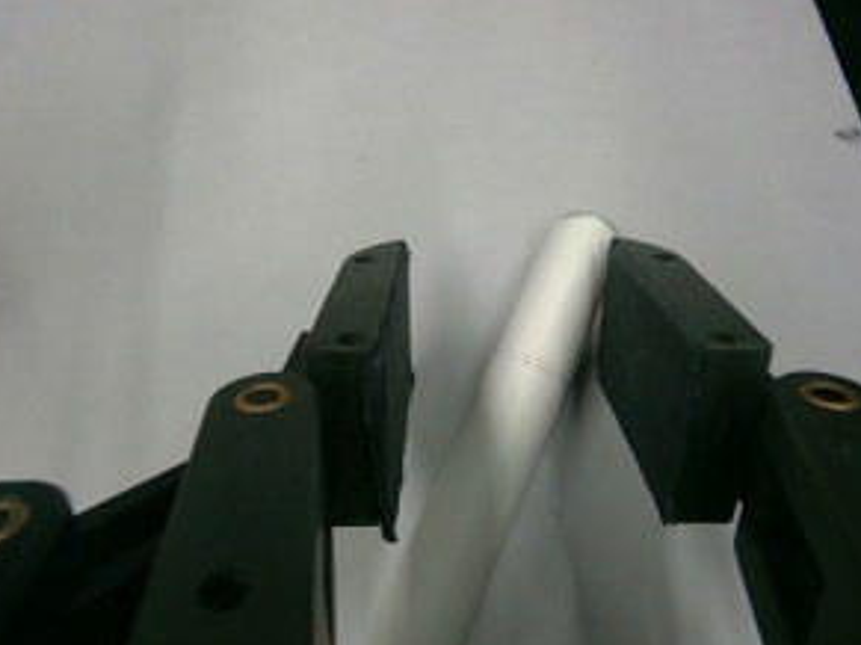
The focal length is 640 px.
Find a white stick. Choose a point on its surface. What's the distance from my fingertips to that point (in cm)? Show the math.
Where the fingertips would meet: at (488, 298), depth ≈ 10.8 cm
White stick: at (427, 610), depth ≈ 8.6 cm
Ahead = object depth - fingertip depth = 8.6 - 10.8 = -2.2 cm
Right of the fingertips ≈ -0.9 cm
Down from the fingertips ≈ 4.3 cm
Straight-line distance = √(ahead² + right² + down²) = √((-2.2)² + (-0.9)² + 4.3²) = 4.9 cm
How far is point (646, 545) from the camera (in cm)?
9.6
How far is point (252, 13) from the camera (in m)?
0.146
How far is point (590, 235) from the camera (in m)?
0.102
